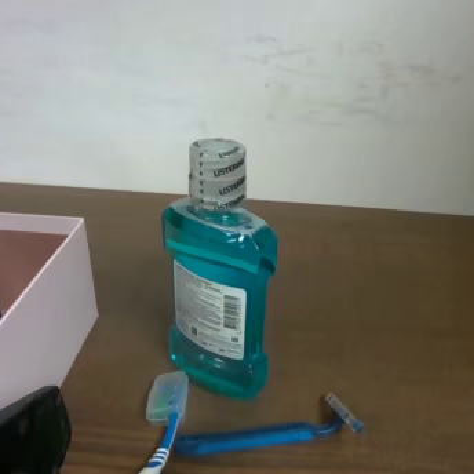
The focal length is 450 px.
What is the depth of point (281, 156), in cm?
59.9
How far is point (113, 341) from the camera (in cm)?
35.3
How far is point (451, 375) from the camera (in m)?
0.353
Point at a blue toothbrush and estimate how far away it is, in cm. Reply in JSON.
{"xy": [168, 394], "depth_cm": 29.3}
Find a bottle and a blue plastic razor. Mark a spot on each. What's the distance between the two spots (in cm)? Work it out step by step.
Bottle: pixel (221, 241), depth ≈ 25.1 cm
Blue plastic razor: pixel (199, 445), depth ≈ 26.8 cm
Offset in the image plane ≈ 12.3 cm
Depth offset = 26.8 - 25.1 = 1.7 cm
Distance = √(offset in the image plane² + depth offset²) = √(12.3² + 1.7²) = 12.4 cm
